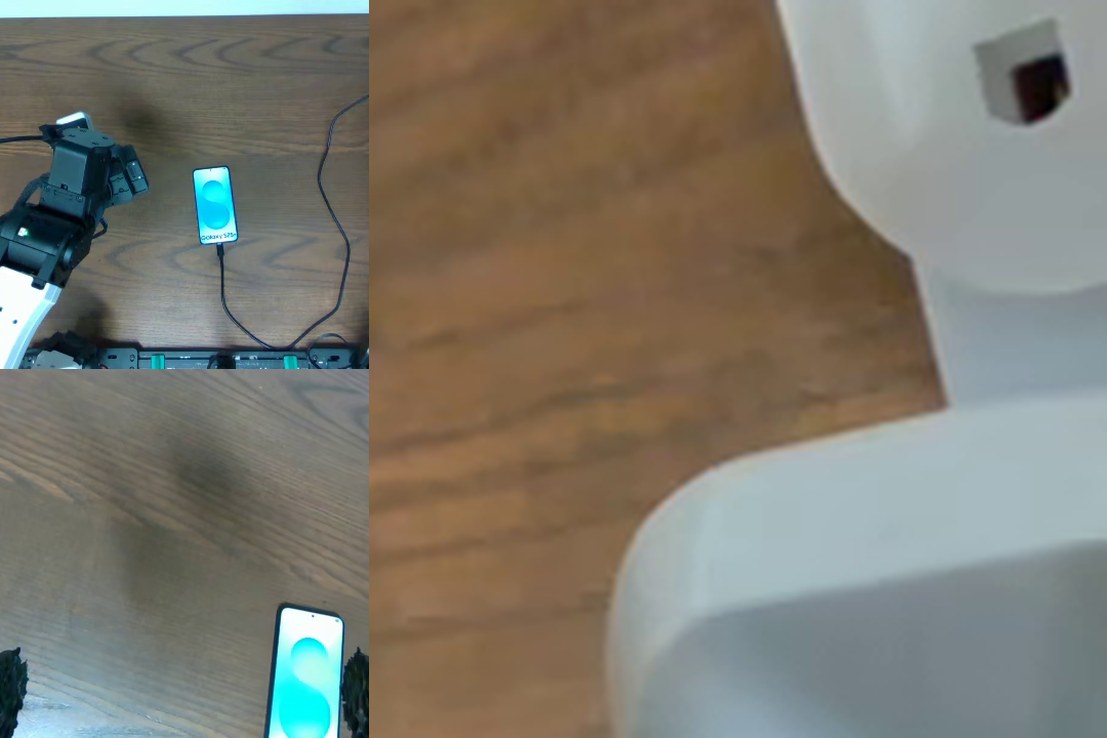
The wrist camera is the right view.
The camera is separated from the spot at pixel [604, 75] by 6.3 in.
A string stretched from the spot at pixel [919, 157] to the spot at pixel [531, 536] would measure 3.1 in.
Measured in 3D, the distance from the spot at pixel [604, 75] to the spot at pixel [550, 124] is 0.3 in.
